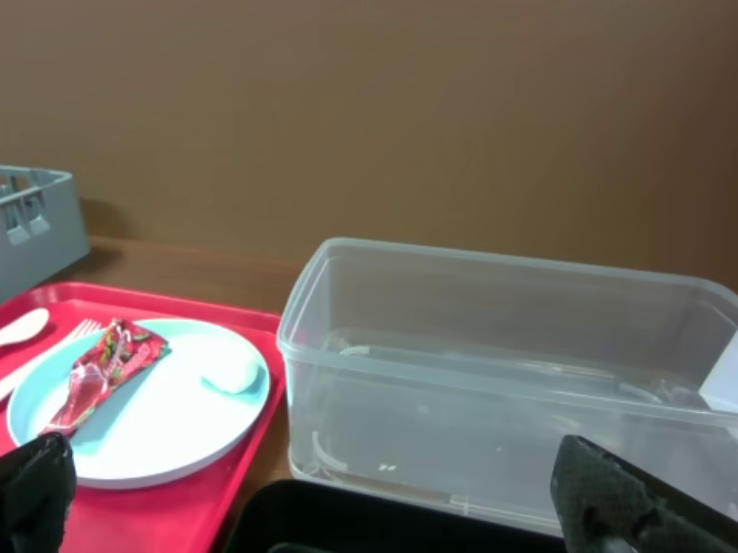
**If the image centre were the origin and the x-axis pointed right, would the plate located at (169, 423)'s x value be negative or positive?
a: positive
b: negative**
b

**Would cropping away the left half of this picture keep the part of the plate located at (169, 423) in view?
a: yes
b: no**
b

